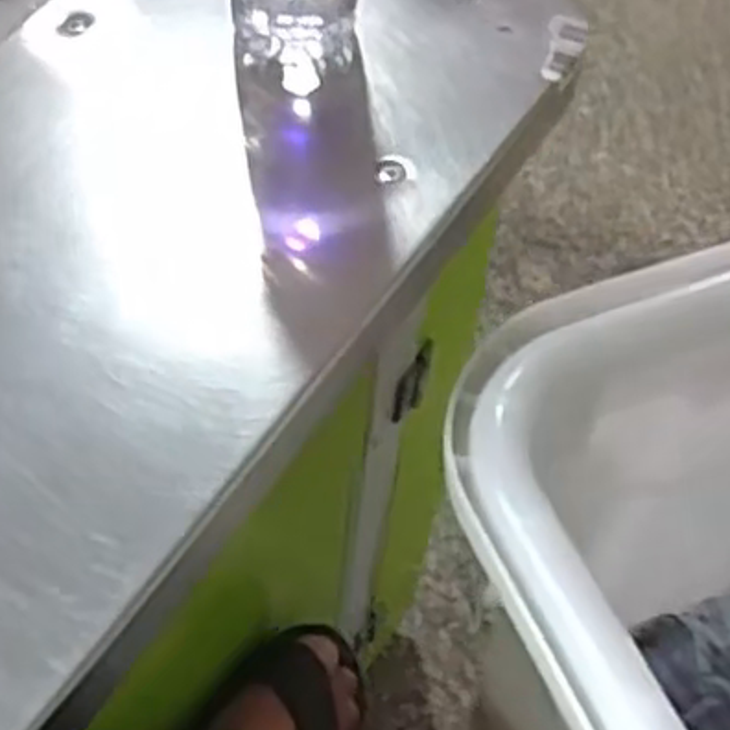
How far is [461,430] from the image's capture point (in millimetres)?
525

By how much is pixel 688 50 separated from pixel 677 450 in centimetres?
117.9

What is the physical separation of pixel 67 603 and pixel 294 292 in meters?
0.159

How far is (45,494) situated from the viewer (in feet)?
1.399

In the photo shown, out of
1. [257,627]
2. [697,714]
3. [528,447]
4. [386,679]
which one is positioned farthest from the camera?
[386,679]

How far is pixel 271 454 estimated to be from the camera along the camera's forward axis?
447mm

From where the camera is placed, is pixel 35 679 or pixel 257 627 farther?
pixel 257 627

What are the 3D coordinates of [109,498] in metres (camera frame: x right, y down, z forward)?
(-0.095, 0.050, 0.429)

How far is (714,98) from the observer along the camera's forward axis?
1.624 m

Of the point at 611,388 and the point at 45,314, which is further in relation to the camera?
the point at 611,388

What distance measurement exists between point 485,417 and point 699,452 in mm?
187

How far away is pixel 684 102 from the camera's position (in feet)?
5.302

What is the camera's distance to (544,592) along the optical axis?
0.480m

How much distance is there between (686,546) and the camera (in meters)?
0.857

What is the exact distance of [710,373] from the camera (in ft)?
2.023

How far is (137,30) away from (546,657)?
0.358 m

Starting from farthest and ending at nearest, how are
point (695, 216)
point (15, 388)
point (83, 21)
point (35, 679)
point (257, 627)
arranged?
point (695, 216)
point (257, 627)
point (83, 21)
point (15, 388)
point (35, 679)

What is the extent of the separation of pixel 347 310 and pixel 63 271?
12.3cm

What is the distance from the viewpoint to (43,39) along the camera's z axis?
57.7 centimetres

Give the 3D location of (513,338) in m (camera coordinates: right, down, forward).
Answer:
(0.069, -0.013, 0.557)

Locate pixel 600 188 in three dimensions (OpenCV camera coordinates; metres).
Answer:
(0.298, -0.224, 1.511)

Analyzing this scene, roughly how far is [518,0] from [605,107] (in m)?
1.009

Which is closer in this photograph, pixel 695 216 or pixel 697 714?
pixel 697 714
